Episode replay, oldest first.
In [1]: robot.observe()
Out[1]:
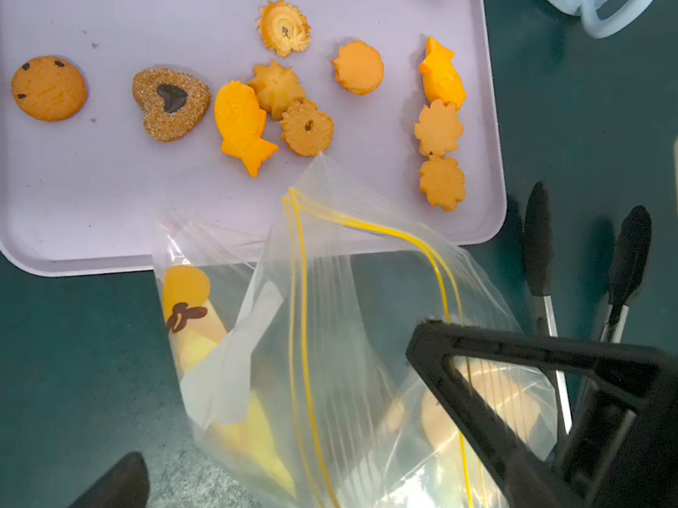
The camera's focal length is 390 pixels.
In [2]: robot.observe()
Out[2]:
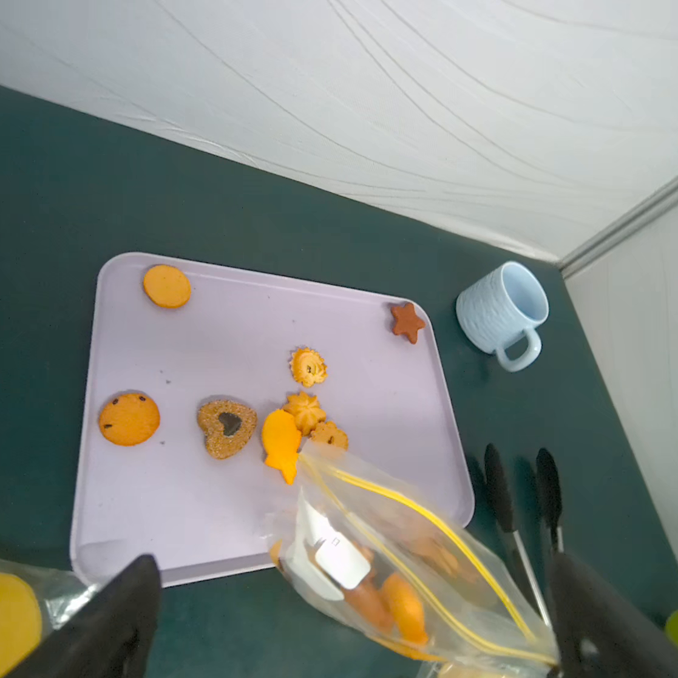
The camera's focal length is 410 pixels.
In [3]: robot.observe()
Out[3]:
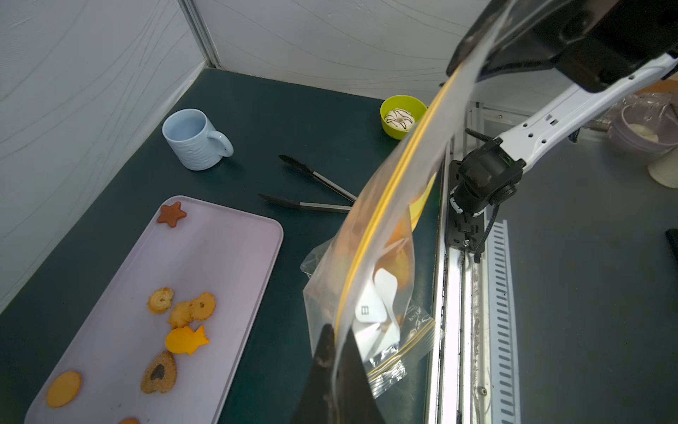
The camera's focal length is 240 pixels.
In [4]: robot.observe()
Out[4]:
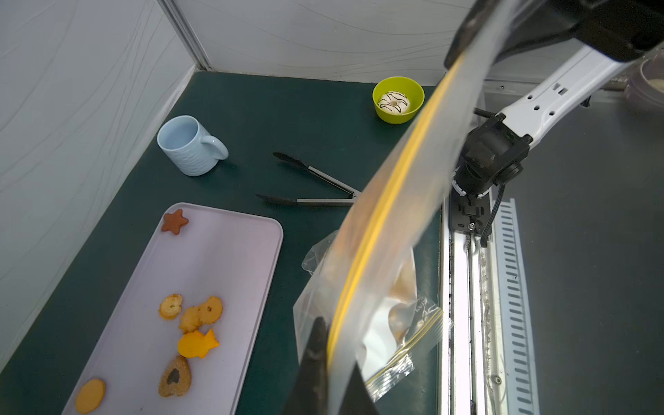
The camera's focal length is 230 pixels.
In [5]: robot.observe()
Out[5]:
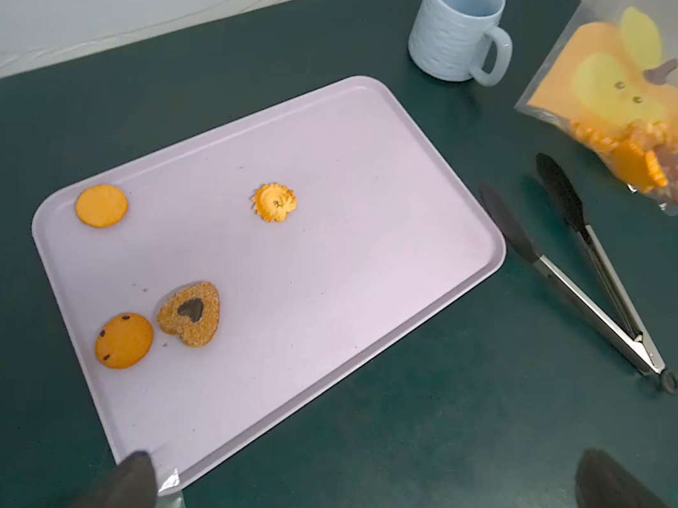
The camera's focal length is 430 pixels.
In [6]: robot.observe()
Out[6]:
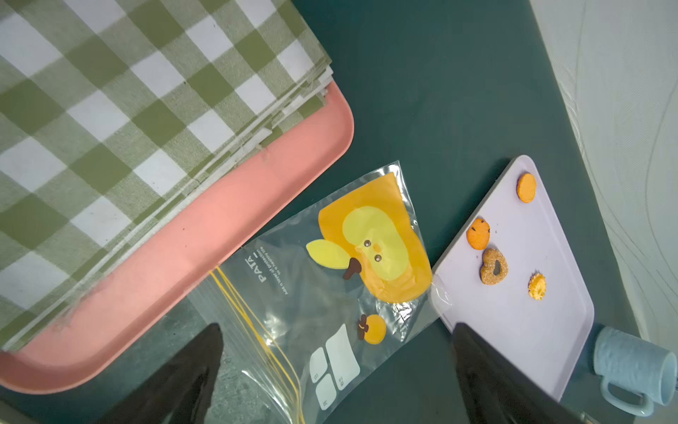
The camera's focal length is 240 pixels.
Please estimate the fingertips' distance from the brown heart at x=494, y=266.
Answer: 0.331 m
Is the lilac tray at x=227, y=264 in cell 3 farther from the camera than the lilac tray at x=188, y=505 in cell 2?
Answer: Yes
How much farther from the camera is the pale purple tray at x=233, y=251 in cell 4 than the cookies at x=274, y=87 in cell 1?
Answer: 0.159 m
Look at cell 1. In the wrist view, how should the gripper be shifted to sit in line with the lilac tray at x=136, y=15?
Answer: 0.136 m to the left / 0.108 m up
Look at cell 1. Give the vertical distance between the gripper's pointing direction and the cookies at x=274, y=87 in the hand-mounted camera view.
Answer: 0.064 m up
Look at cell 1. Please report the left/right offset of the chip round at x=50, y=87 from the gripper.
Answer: 0.182 m to the left
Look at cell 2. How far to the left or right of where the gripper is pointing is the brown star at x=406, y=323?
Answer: 0.067 m to the right
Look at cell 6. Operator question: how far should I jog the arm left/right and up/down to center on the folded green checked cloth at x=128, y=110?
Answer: 0.137 m to the left / 0.069 m up
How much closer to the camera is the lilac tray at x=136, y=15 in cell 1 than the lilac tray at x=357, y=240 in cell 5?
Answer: 0.141 m
